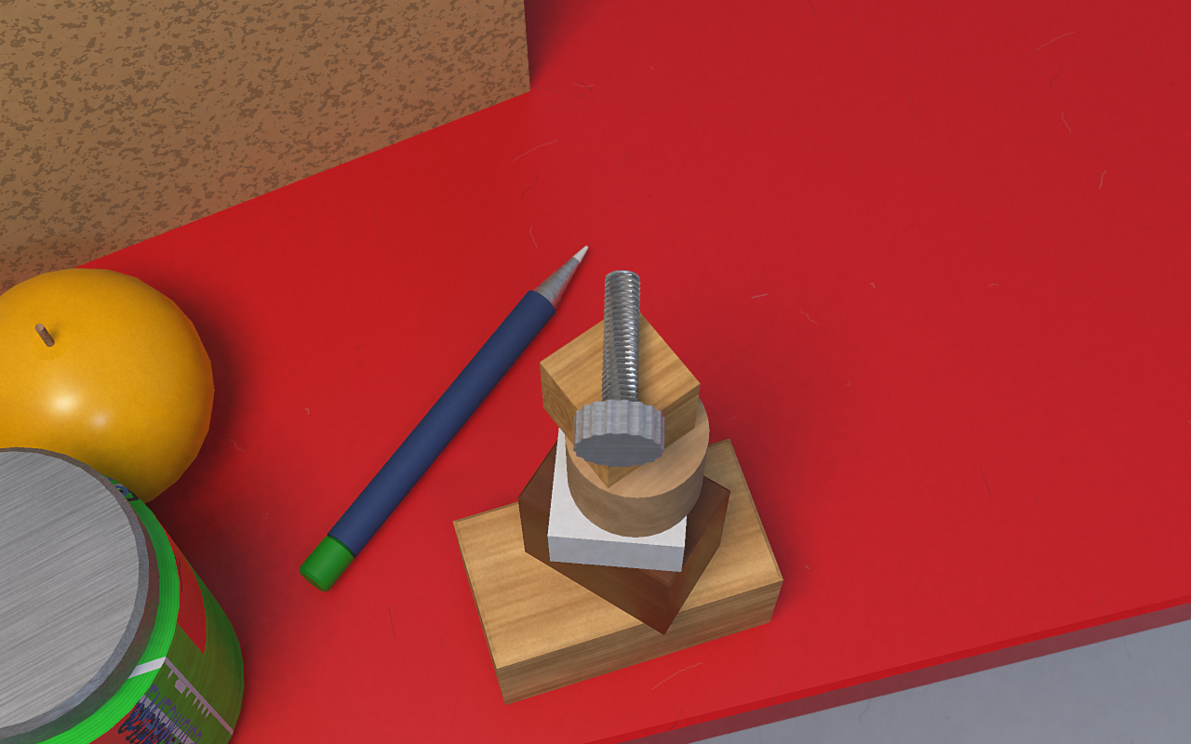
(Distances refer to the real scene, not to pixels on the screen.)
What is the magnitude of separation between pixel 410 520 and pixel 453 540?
0.01 metres

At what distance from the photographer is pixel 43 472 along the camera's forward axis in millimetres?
418

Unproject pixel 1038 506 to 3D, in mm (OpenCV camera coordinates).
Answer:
(141, 43, 530)

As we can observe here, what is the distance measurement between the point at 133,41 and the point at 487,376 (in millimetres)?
149

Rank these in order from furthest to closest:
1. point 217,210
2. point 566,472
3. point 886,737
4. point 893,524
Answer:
point 886,737, point 217,210, point 893,524, point 566,472

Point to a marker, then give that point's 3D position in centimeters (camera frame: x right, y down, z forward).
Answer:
(435, 430), at (-5.1, 1.8, 52.9)

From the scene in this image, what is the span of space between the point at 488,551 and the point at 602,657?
4.7 cm

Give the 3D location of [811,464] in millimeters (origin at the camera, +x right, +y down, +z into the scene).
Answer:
(69, 30, 536)

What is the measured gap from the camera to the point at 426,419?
20.93 inches

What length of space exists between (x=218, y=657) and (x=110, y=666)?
70 mm

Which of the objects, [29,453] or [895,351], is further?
[895,351]

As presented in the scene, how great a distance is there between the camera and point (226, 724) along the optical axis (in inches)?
19.14

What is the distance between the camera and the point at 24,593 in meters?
0.41

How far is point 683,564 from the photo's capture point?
1.403 ft

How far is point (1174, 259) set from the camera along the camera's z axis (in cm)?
56.7

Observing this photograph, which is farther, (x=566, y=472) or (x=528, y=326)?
(x=528, y=326)

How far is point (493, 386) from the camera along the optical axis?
21.31 inches

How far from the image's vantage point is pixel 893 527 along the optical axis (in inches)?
20.75
